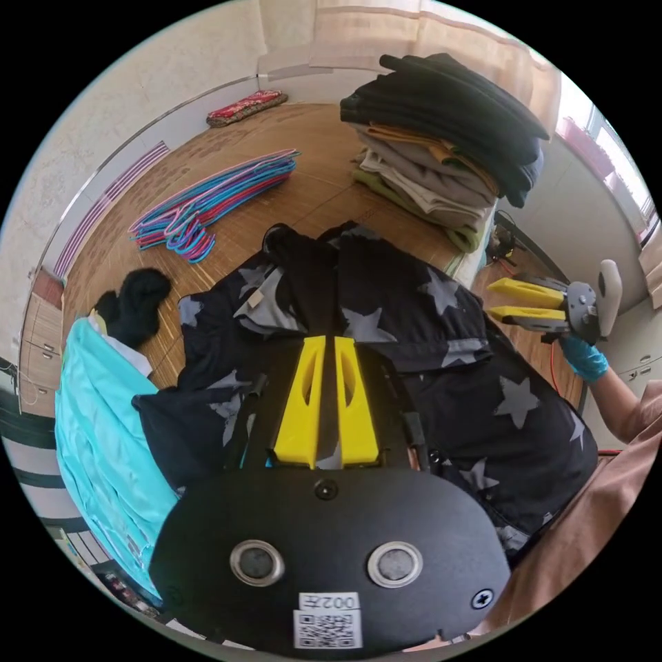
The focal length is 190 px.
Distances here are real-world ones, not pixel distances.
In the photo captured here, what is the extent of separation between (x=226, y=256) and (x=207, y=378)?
0.233 meters

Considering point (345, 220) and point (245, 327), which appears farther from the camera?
point (345, 220)

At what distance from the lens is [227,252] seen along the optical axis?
32.7cm

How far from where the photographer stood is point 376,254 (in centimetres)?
28.5

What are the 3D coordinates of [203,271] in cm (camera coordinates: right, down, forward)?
(-25.4, -12.8, 31.7)

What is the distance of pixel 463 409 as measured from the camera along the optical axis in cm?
21.9

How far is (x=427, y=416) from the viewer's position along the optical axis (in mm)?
219

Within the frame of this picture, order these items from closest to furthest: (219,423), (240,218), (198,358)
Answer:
(219,423) → (198,358) → (240,218)

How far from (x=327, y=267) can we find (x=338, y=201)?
20.0 cm

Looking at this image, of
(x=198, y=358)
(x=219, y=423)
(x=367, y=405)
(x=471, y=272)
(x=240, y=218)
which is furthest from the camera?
(x=240, y=218)

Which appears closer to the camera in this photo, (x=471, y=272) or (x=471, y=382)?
(x=471, y=382)

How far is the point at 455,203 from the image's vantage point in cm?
26.8

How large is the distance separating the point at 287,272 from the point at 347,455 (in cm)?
26.9

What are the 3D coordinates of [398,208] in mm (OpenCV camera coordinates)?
(133, -271, 347)

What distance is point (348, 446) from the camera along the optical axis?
6.3 centimetres

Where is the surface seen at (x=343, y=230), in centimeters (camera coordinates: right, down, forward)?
(1.4, -18.1, 30.4)

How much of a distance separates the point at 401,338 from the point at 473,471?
0.711ft

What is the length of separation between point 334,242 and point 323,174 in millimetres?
279

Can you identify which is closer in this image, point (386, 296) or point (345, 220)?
point (386, 296)

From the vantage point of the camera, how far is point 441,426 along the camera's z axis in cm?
21.5

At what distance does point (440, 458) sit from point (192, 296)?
0.438 meters

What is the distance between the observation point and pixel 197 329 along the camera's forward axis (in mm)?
260

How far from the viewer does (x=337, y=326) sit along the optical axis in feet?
0.814
